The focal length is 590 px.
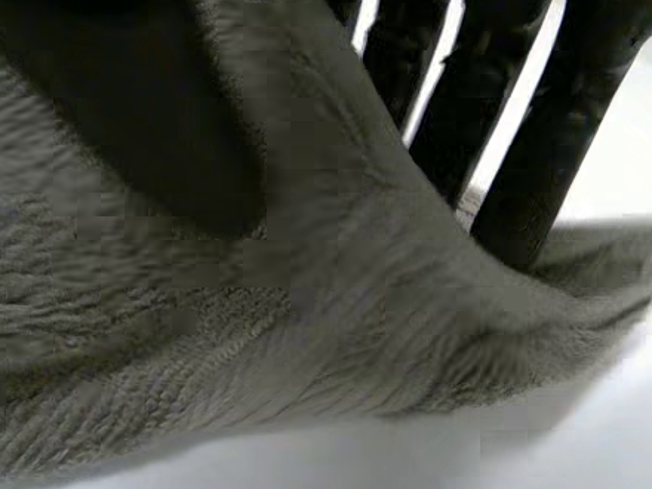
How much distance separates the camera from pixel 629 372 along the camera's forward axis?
6.99 inches

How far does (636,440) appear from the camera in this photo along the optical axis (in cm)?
16.0

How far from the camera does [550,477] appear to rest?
0.14m

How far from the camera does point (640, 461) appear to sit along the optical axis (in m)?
0.15

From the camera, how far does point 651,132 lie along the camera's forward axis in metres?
0.33

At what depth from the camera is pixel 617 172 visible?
28.0 centimetres

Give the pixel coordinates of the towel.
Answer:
[88, 308]

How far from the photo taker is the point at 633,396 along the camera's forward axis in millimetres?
171

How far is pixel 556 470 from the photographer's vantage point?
0.480 ft
